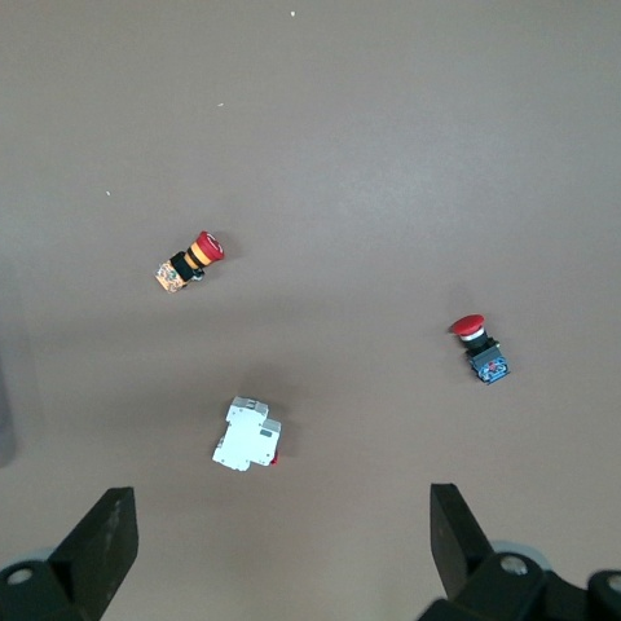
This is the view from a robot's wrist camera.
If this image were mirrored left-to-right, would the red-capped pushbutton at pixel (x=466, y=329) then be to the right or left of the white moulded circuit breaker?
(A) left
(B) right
A
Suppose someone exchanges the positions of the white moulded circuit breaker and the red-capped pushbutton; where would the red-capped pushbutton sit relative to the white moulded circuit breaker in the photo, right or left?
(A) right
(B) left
B
